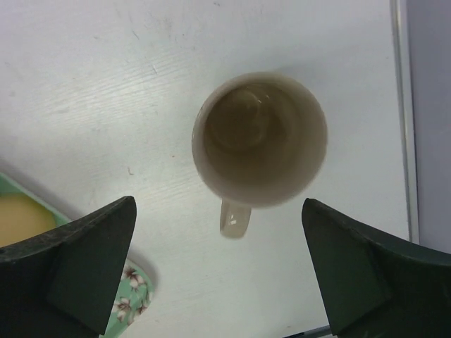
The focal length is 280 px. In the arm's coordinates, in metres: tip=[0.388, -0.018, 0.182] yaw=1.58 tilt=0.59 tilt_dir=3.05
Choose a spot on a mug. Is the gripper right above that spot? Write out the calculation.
Mug: pixel (258, 142)
Spot straight below the gripper: (214, 175)
Offset right in the picture ~ 0.055 m
Offset up in the picture ~ -0.001 m
Picture right, in the arm's axes = (cos(yaw), sin(yaw)) = (cos(1.58), sin(1.58)) = (-0.009, 1.000)
Picture up, in the arm's axes = (-sin(yaw), cos(yaw)) = (-1.000, -0.009)
Move = offset right * picture right + offset up * picture up = 0.055 * (-0.009, 1.000) + (-0.001) * (-1.000, -0.009) = (0.001, 0.055) m
Target = tip + move = (0.388, -0.018) + (0.001, 0.055) = (0.389, 0.037) m
Length of the move = sqrt(0.001**2 + 0.055**2) = 0.055 m
Lined up (within 0.02 m)? 0.055 >= 0.02, so no
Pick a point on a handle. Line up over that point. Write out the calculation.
Handle: pixel (235, 215)
Spot straight below the gripper: (214, 175)
Offset right in the picture ~ 0.017 m
Offset up in the picture ~ -0.035 m
Picture right, in the arm's axes = (cos(yaw), sin(yaw)) = (cos(1.58), sin(1.58)) = (-0.009, 1.000)
Picture up, in the arm's axes = (-sin(yaw), cos(yaw)) = (-1.000, -0.009)
Move = offset right * picture right + offset up * picture up = 0.017 * (-0.009, 1.000) + (-0.035) * (-1.000, -0.009) = (0.035, 0.017) m
Target = tip + move = (0.388, -0.018) + (0.035, 0.017) = (0.423, -0.001) m
Length of the move = sqrt(0.035**2 + 0.017**2) = 0.039 m
Lined up already (within 0.02 m)? 0.039 >= 0.02, so no
